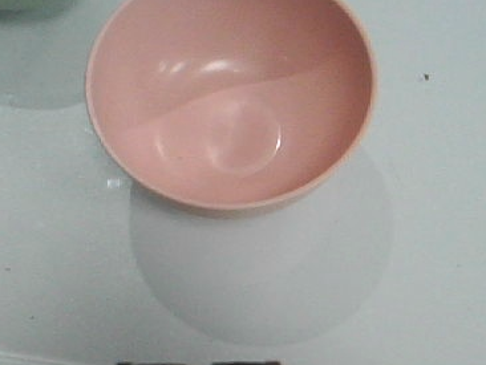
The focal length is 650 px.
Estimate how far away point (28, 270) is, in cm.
33.1
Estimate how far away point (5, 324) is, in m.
0.32
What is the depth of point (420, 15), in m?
0.38
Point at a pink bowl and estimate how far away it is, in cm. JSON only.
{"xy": [231, 76], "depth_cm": 35.7}
